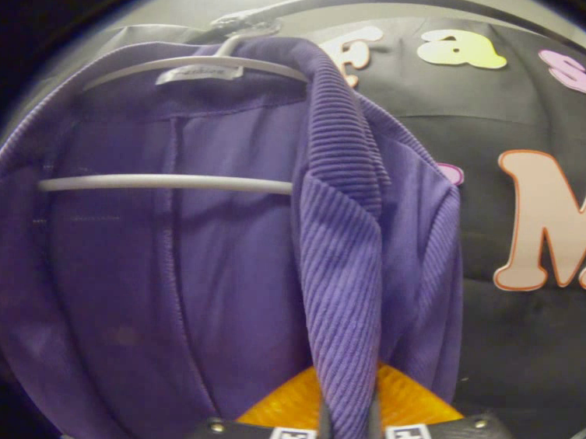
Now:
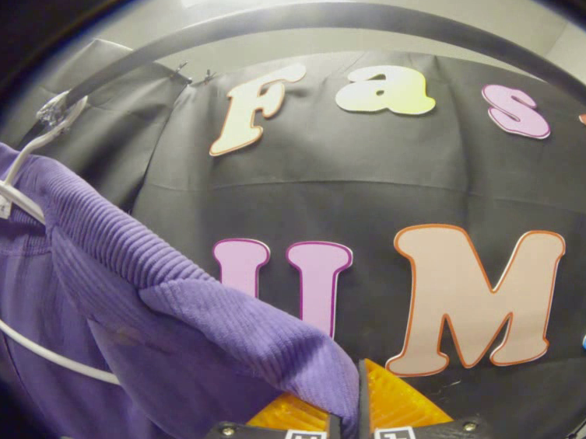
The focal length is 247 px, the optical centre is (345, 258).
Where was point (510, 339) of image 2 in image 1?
out of view
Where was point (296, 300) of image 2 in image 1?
hidden
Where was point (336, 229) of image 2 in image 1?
[445, 153]
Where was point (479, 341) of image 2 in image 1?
[571, 259]
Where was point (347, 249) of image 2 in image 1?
[458, 169]
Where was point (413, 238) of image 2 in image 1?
[514, 160]
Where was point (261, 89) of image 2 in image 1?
[343, 47]
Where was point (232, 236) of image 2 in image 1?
hidden
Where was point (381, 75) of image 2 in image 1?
[451, 37]
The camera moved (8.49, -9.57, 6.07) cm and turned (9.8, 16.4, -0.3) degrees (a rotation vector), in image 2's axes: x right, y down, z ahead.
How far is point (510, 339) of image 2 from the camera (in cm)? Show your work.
Same point in image 1: out of view, so can't triangulate
Depth by eye ≈ 36.2 cm
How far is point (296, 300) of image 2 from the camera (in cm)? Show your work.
Same point in image 1: hidden, so can't triangulate
Depth by eye ≈ 44.1 cm
